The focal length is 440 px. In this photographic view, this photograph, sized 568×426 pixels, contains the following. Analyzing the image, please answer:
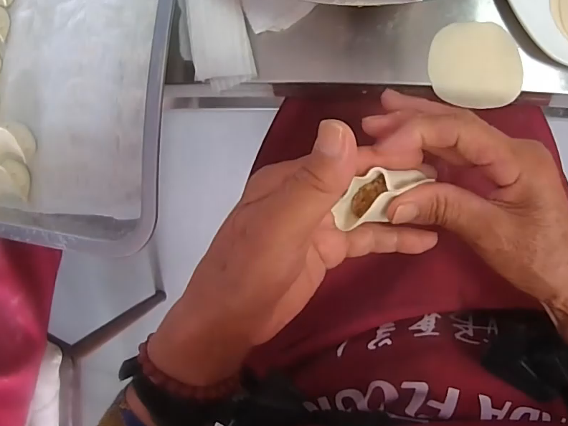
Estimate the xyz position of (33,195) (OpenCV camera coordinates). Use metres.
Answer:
(-0.229, -0.009, 0.352)

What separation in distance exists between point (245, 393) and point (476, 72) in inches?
10.72

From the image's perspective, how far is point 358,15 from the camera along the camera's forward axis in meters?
0.415

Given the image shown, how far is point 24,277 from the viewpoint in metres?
0.495

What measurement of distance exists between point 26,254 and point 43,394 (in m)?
0.230

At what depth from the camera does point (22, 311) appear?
0.492m

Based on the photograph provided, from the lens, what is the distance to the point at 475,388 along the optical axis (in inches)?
10.26

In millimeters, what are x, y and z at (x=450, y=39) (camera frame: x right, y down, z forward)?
(120, -127, 288)

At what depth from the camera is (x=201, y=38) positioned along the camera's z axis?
291mm

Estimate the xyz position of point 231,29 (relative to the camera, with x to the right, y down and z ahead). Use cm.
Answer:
(-4.1, -12.9, 29.4)

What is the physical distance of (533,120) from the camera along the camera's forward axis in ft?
1.289

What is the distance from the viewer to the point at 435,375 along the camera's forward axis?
0.266m

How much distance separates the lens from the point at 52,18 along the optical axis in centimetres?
34.0

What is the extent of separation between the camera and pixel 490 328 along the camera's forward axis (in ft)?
0.982
